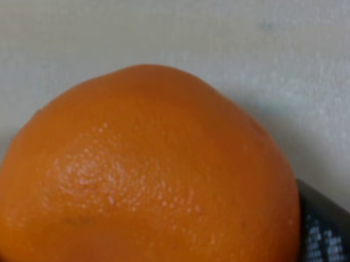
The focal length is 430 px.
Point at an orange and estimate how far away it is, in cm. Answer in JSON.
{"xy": [140, 174], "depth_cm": 8.0}
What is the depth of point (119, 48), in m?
0.166
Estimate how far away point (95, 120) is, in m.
0.084
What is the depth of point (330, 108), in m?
0.166
